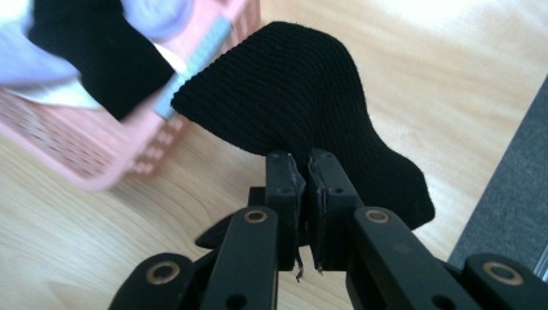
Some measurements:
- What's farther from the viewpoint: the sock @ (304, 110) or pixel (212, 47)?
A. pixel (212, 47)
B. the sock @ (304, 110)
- A. pixel (212, 47)
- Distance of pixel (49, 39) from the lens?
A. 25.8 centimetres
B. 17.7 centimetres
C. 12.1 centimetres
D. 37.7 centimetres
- A. 25.8 centimetres
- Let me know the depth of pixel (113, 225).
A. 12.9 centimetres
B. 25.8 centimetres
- B. 25.8 centimetres
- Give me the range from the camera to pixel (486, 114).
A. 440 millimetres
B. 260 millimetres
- B. 260 millimetres
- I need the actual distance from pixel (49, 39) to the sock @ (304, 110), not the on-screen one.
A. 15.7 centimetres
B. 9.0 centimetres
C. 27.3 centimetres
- C. 27.3 centimetres
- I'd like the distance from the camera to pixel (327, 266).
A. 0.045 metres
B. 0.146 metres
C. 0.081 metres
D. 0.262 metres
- C. 0.081 metres
